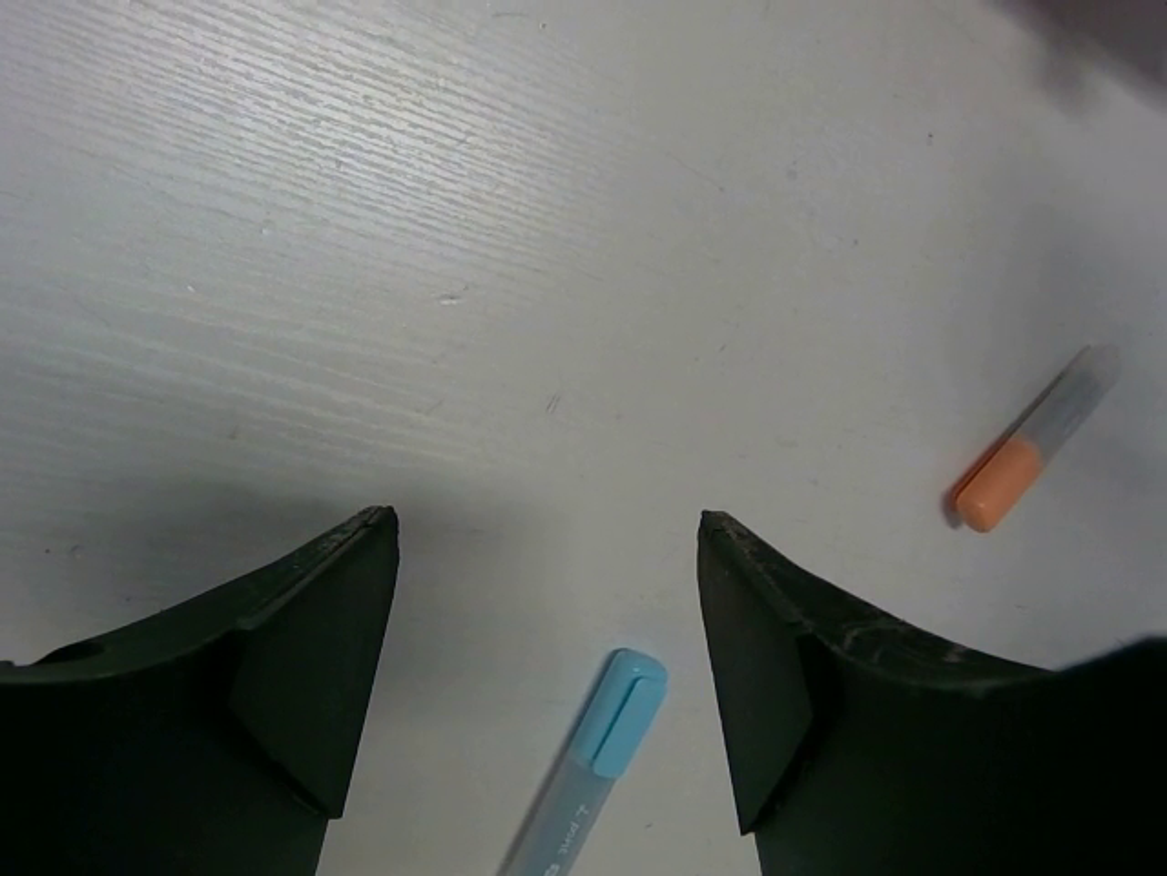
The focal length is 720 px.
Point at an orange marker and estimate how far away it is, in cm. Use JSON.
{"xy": [998, 482], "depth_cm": 32.9}
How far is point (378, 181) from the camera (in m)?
0.20
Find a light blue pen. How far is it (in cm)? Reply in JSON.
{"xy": [626, 701], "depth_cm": 26.3}
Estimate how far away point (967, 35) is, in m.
0.28
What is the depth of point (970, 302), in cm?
31.2
